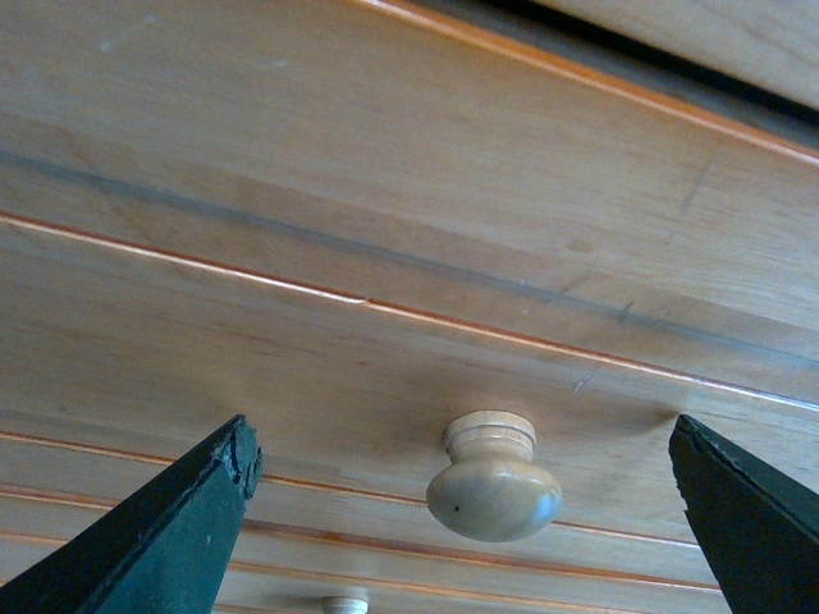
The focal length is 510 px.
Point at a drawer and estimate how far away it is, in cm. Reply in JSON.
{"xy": [385, 192], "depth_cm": 6.3}
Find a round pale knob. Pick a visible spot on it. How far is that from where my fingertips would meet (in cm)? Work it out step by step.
Where the fingertips would meet: pixel (450, 427), depth: about 10.0 cm
Round pale knob: pixel (493, 480), depth: about 8.8 cm
Ahead = object depth - fingertip depth = 8.8 - 10.0 = -1.2 cm
Right of the fingertips: about 0.7 cm
Down from the fingertips: about 0.7 cm
Total distance = sqrt(ahead^2 + right^2 + down^2) = sqrt((-1.2)^2 + 0.7^2 + 0.7^2) = 1.6 cm
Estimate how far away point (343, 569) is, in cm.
18.1
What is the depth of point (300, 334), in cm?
8.4
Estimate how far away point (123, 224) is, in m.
0.068
